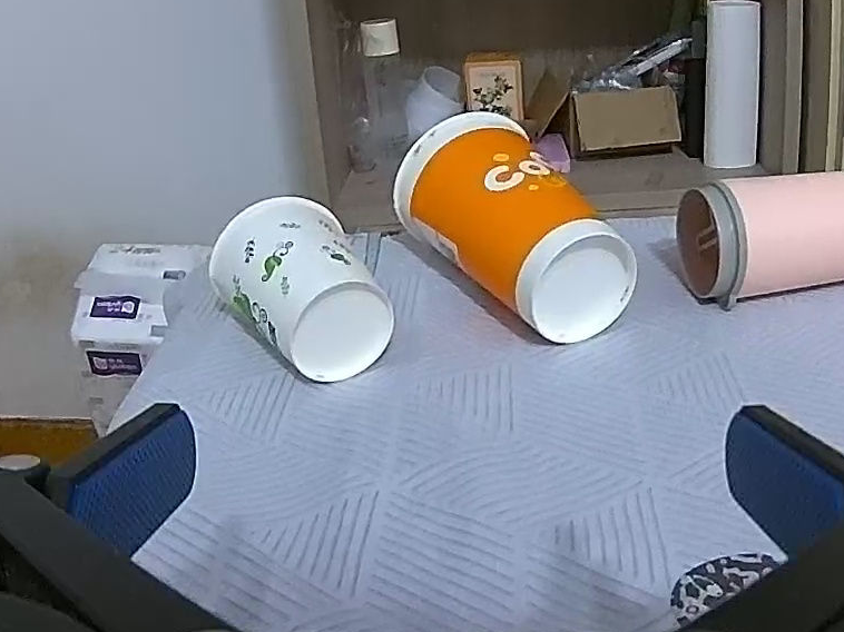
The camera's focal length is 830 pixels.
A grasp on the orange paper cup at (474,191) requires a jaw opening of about 6.8 centimetres.
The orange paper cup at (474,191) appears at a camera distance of 42.7 centimetres.
